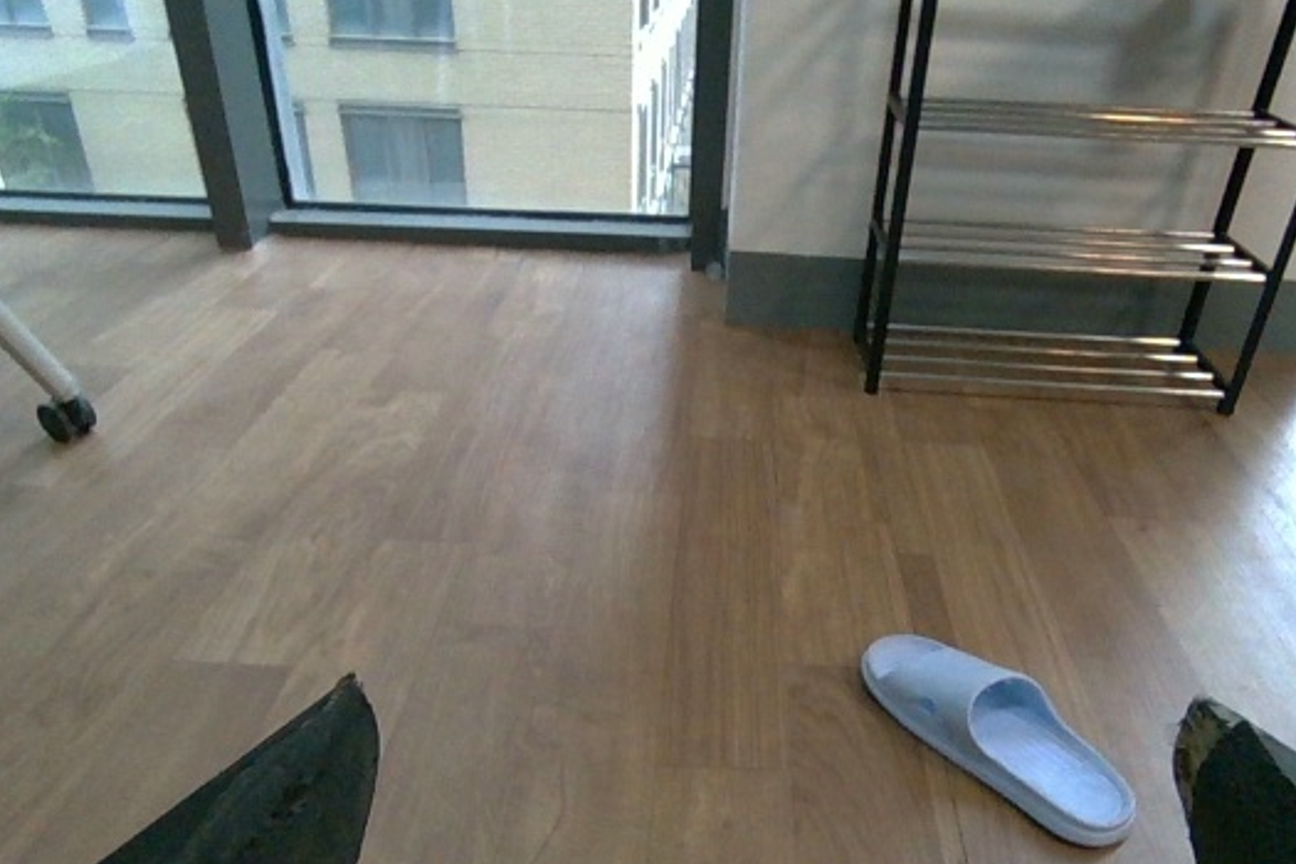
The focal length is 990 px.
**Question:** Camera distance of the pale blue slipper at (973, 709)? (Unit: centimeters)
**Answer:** Maybe 73.5 cm.

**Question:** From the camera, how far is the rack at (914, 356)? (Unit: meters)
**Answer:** Somewhere near 1.382 m.

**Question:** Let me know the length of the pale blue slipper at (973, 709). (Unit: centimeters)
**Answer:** Around 22.7 cm long.

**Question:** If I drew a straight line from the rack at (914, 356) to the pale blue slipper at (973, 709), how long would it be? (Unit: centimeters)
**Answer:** I get 75.1 cm.

